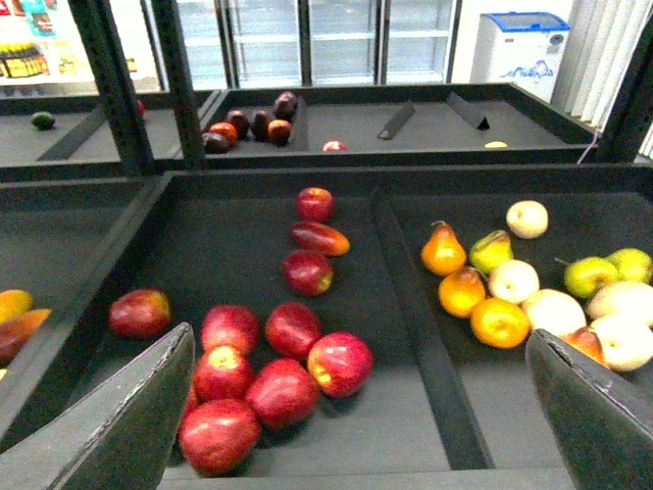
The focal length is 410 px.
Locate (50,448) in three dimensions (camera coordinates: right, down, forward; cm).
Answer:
(-4.2, 3.0, 6.1)

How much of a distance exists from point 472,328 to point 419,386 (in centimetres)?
13.2

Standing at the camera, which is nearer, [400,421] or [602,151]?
[400,421]

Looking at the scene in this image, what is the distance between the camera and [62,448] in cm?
6.1

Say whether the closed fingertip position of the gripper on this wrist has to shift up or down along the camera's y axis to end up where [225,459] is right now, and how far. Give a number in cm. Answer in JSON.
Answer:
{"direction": "down", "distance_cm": 19.8}

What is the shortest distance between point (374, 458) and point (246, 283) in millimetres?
383

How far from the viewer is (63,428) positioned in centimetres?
6.5

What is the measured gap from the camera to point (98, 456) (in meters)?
0.07

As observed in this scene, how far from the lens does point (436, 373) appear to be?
0.53 m

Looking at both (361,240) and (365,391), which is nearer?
(365,391)

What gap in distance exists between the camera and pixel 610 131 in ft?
3.22

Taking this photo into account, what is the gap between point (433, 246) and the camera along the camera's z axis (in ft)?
2.42

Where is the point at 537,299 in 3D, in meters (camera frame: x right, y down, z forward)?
(0.325, 0.077, 0.623)

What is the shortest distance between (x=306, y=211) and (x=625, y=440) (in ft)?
2.72

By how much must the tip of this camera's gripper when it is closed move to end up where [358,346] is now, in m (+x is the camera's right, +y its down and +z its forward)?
(0.034, 0.105, 0.438)

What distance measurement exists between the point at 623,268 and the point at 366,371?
49.5 cm

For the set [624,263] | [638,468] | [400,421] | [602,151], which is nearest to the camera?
[638,468]

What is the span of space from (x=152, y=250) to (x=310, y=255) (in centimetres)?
34.5

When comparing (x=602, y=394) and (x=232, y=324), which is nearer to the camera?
(x=602, y=394)

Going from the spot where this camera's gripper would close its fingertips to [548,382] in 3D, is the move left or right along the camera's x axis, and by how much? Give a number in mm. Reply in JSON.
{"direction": "right", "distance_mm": 42}

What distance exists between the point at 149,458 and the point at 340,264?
0.71 m

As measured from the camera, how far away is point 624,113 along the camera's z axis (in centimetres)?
94.7

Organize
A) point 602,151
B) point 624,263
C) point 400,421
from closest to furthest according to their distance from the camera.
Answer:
point 400,421 < point 624,263 < point 602,151

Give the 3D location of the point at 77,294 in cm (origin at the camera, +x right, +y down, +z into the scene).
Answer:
(-38.5, 6.9, 62.2)

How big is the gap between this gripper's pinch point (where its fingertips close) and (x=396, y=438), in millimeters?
452

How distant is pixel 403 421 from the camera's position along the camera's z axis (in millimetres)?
513

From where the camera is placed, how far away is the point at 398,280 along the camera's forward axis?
0.72m
